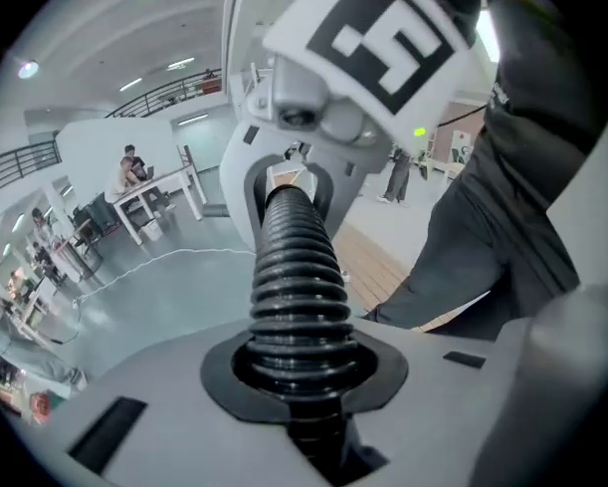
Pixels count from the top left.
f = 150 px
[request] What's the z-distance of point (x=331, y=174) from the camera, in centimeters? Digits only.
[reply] 10.3
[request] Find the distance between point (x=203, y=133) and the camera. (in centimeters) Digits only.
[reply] 442.5
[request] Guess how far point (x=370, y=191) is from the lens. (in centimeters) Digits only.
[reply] 270.1
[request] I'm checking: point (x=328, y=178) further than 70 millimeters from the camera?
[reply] yes
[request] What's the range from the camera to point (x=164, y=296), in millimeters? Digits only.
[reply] 960
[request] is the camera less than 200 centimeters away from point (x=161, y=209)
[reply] no
